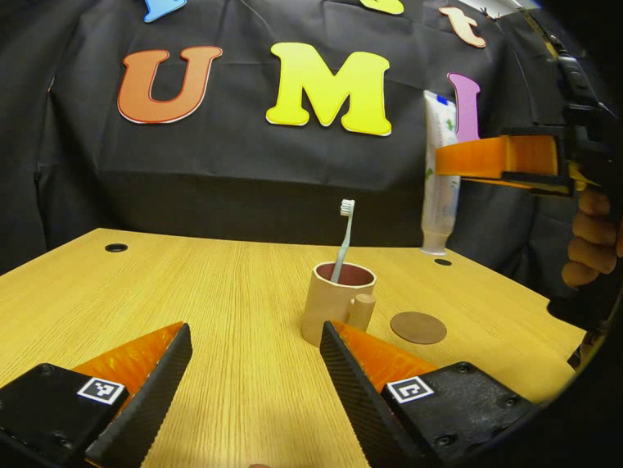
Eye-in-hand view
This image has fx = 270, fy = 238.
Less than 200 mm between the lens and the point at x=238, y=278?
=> nope
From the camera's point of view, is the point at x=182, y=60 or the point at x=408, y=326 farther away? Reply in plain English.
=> Of the point at x=408, y=326 and the point at x=182, y=60, the more remote from the camera is the point at x=182, y=60.
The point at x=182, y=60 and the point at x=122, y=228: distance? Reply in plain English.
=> A string stretched from the point at x=182, y=60 to the point at x=122, y=228 would measure 551 mm.
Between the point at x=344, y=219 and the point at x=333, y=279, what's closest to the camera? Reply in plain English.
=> Looking at the point at x=344, y=219 and the point at x=333, y=279, what sits nearer the lens is the point at x=333, y=279.
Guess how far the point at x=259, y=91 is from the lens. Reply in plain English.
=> Measured from the camera, the point at x=259, y=91 is 549 mm away.
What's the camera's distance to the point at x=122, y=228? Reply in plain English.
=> The distance between the lens and the point at x=122, y=228 is 566 mm.
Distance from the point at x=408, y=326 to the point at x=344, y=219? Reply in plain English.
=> The distance separating the point at x=344, y=219 and the point at x=408, y=326 is roughly 393 mm.
